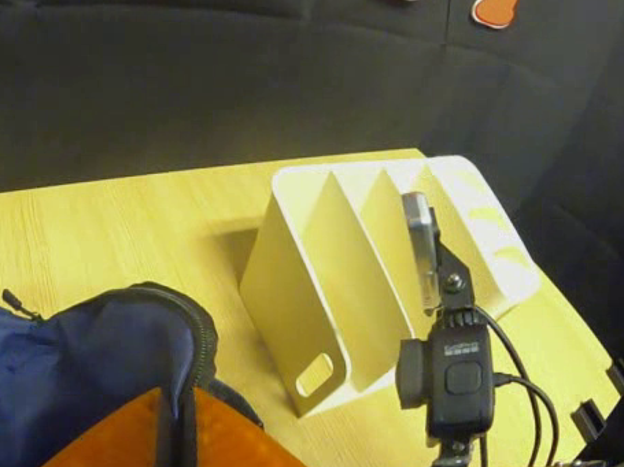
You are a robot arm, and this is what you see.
Need depth of the white bookshelf near (347, 289) from the camera. Give it in metres. 0.495 metres.
Measure how much further back point (464, 80) is relative to point (235, 63). Give it in metres. 0.284 metres.
Point (100, 281) is further than point (409, 334) by how much, in metres? 0.063 metres.
Distance of point (30, 123) from the lens, in metres? 0.434 metres.
